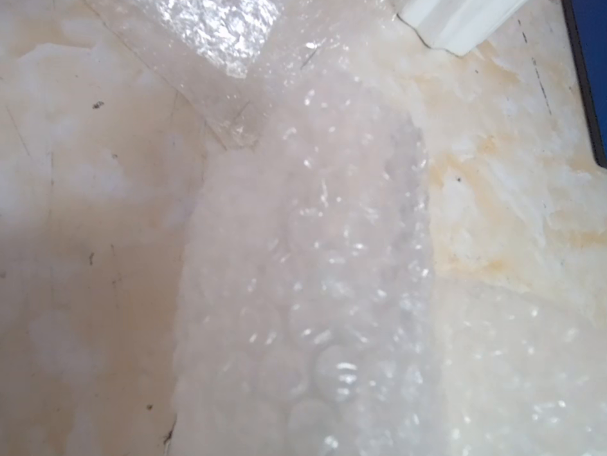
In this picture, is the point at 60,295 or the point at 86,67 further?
the point at 86,67

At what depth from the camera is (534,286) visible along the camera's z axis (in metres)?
0.25

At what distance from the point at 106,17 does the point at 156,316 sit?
11.2cm

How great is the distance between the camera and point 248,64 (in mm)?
191

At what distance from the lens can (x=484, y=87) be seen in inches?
11.22

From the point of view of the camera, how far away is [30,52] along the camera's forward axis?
0.16 m

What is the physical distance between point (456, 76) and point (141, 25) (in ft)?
0.60

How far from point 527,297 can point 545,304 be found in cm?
1.4

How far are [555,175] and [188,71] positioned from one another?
9.51 inches

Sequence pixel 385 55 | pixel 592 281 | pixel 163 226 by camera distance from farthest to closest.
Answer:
pixel 592 281, pixel 385 55, pixel 163 226

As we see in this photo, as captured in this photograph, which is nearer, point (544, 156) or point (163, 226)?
point (163, 226)

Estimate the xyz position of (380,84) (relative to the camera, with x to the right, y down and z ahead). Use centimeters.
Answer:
(4.1, -7.0, 24.1)

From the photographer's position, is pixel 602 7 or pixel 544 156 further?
pixel 602 7

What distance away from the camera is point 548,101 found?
1.038ft

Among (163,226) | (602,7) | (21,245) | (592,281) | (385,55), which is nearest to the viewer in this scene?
(21,245)

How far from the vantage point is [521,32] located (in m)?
0.33

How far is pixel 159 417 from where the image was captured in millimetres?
140

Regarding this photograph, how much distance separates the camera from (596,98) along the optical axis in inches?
12.98

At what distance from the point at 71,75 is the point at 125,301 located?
81 millimetres

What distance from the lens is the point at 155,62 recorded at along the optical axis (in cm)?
18.2

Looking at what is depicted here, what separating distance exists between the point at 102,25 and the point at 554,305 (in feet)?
0.86

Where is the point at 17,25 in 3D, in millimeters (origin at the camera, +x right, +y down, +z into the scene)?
(-102, -66, 162)

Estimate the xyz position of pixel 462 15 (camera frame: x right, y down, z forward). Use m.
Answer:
(0.087, -0.108, 0.252)
